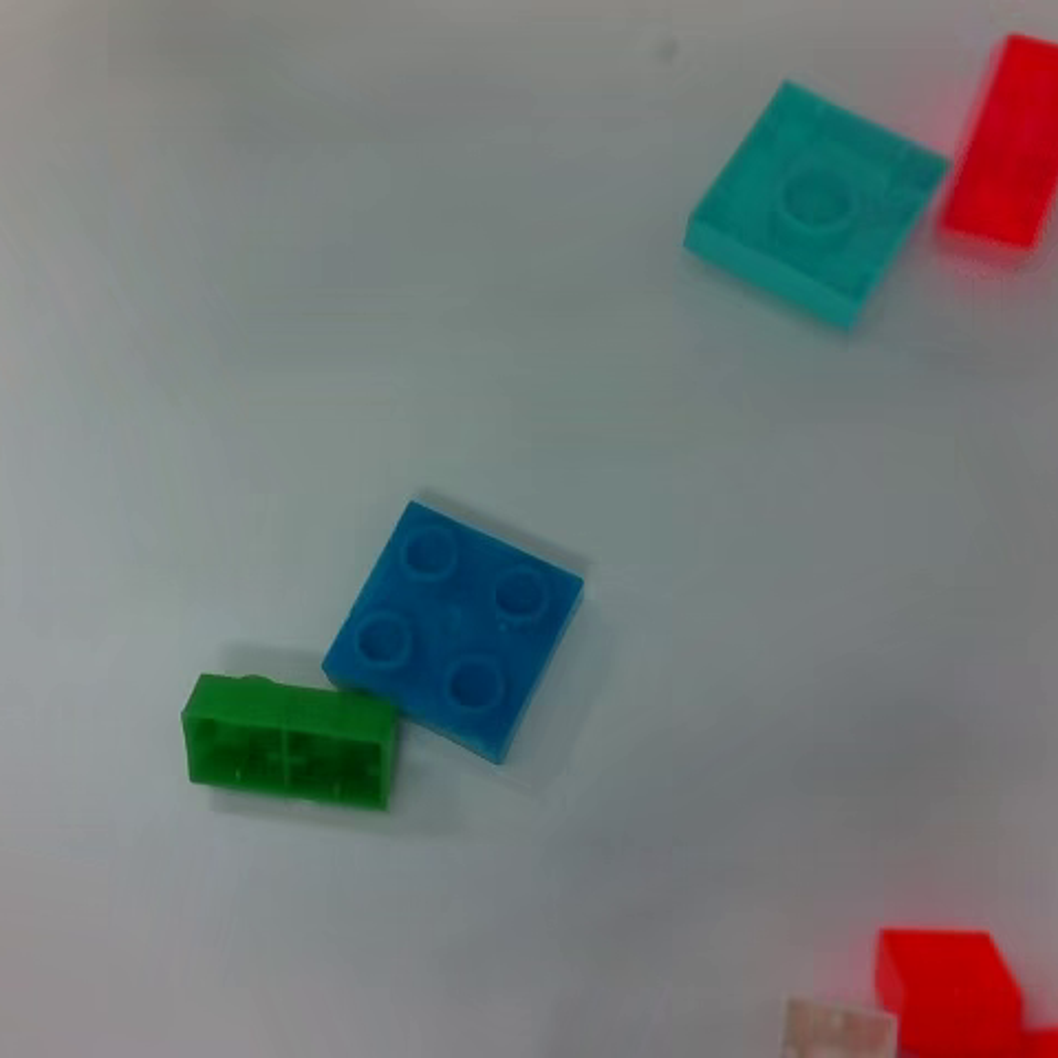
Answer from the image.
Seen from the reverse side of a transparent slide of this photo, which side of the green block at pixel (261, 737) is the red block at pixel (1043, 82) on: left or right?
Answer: left
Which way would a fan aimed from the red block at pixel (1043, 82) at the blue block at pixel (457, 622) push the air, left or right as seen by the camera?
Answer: left
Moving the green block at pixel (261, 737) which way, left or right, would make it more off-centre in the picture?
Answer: left
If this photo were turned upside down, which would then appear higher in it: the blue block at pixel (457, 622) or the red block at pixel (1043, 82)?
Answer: the blue block
